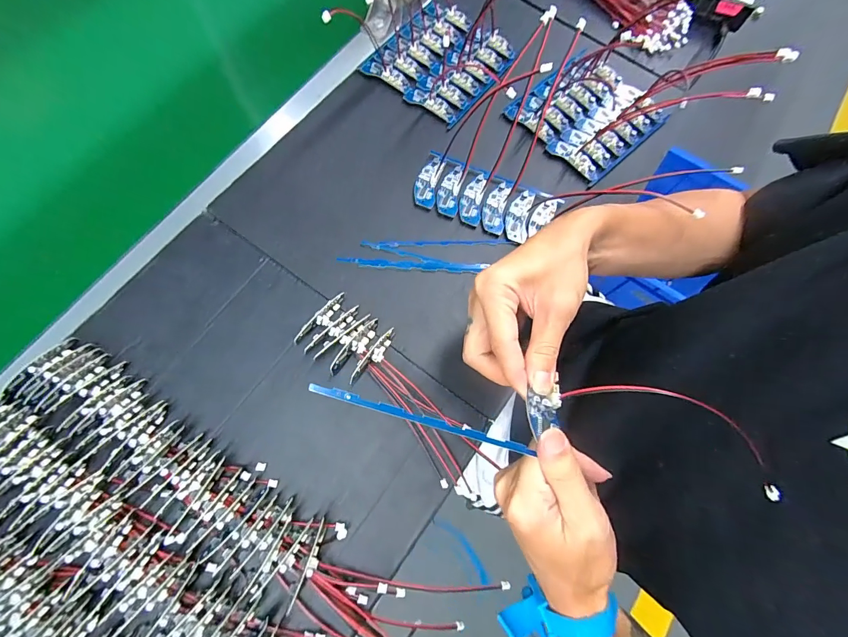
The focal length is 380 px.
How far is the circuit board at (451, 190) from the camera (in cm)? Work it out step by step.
Endpoints: (454, 161), (444, 216)
Physical span: about 6.0 cm
Span in the image = sqrt((454 - 444)^2 + (216 - 161)^2) = 56 px
Depth = focal length * physical span / span in the image = 380 * 6.0 / 56 = 40.7 cm
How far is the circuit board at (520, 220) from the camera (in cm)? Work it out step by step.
Endpoints: (524, 189), (513, 242)
Physical span: about 5.8 cm
Span in the image = sqrt((524 - 513)^2 + (242 - 189)^2) = 54 px
Depth = focal length * physical span / span in the image = 380 * 5.8 / 54 = 40.8 cm
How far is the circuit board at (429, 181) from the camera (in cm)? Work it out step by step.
Endpoints: (435, 153), (421, 207)
Physical span: about 6.2 cm
Span in the image = sqrt((435 - 421)^2 + (207 - 153)^2) = 56 px
Depth = focal length * physical span / span in the image = 380 * 6.2 / 56 = 42.1 cm
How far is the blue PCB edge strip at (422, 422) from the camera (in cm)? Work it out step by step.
Endpoints: (308, 386), (536, 453)
Physical span: about 13.5 cm
Span in the image = sqrt((536 - 308)^2 + (453 - 386)^2) = 238 px
Depth = focal length * physical span / span in the image = 380 * 13.5 / 238 = 21.6 cm
